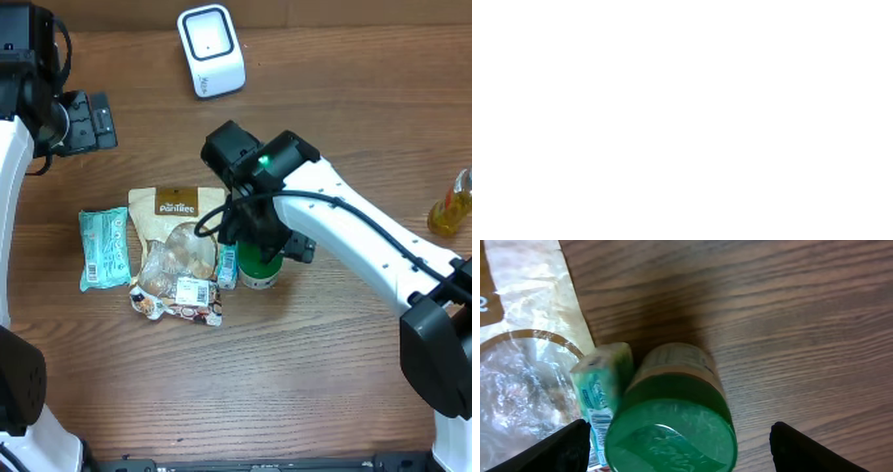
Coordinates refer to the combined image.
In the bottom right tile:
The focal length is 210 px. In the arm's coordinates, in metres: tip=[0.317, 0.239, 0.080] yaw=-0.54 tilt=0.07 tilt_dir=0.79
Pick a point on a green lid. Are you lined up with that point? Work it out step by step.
Green lid: pixel (670, 436)
Spot straight below the gripper: (684, 431)
Error right in the picture: about -0.006 m
Error up in the picture: about -0.001 m
Picture right, in the arm's axes = (cos(yaw), sin(yaw)) = (cos(-0.54), sin(-0.54)) = (0.858, -0.514)
Picture up, in the arm's axes = (-sin(yaw), cos(yaw)) = (0.514, 0.858)
Move = error right * picture right + error up * picture up = -0.006 * (0.858, -0.514) + (-0.001) * (0.514, 0.858) = (-0.006, 0.002) m
Target = tip + move = (0.317, 0.239) + (-0.006, 0.002) = (0.311, 0.241) m
Distance to move = sqrt((-0.006)^2 + 0.002^2) = 0.006 m
Lined up (within 0.02 m)? 0.006 < 0.02, so yes
